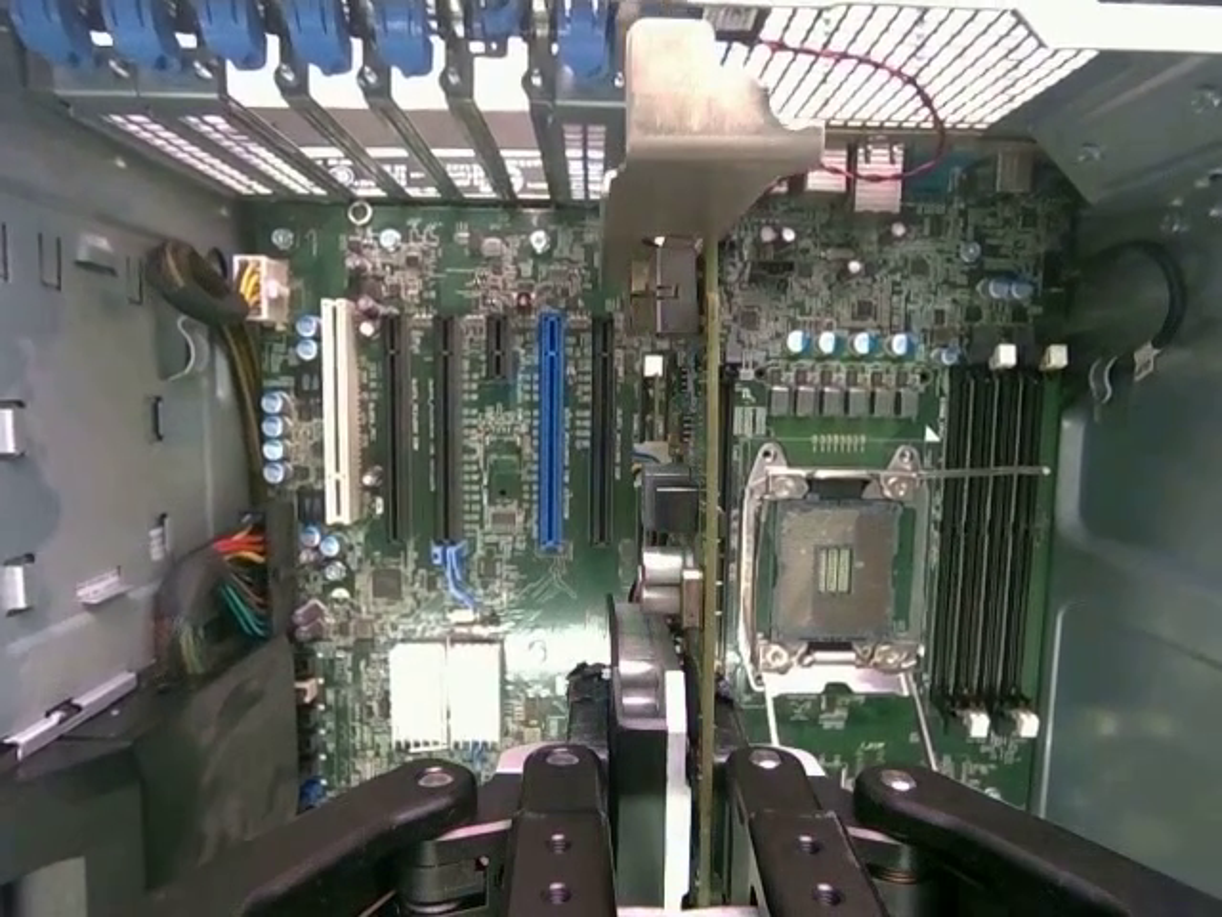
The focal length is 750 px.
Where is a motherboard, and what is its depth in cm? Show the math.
Location: (478, 411)
Endpoints: (265, 472), (1049, 487)
Size in the image = √((1049 − 265)² + (487 − 472)²) = 784 px
Physical size ≈ 31.5 cm
Distance = focal length × physical size / size in the image = 750 × 31.5 / 784 = 30.1 cm
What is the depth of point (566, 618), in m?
0.308
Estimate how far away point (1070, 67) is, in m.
0.205
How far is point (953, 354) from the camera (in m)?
0.293
